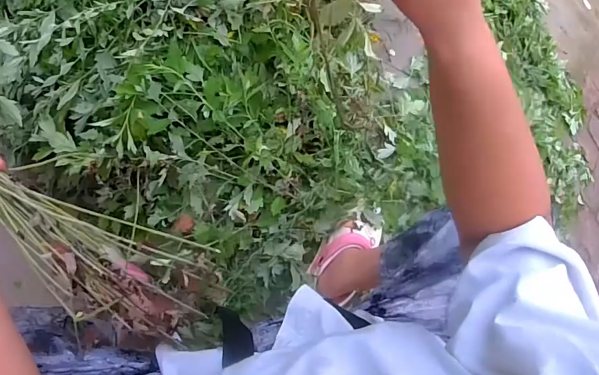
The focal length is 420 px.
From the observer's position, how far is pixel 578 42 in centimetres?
129.0

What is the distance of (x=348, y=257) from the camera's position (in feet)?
2.546

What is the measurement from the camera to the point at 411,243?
2.143 ft

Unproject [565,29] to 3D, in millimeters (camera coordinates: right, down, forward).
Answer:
(1043, -536, 1289)

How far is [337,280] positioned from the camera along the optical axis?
31.15 inches

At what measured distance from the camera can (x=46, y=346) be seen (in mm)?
361

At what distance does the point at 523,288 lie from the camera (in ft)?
0.807

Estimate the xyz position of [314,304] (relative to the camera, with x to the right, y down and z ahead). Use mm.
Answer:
(18, 125, 439)

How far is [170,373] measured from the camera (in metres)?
0.417

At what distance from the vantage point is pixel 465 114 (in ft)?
0.807

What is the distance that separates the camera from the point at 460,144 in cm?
27.3
